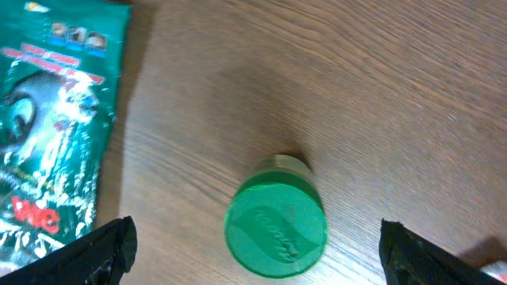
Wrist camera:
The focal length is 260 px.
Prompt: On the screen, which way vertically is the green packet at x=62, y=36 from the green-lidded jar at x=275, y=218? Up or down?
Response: up

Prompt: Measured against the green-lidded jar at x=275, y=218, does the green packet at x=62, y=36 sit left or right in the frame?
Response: left

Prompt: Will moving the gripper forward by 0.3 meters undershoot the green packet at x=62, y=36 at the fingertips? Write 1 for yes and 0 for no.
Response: 0

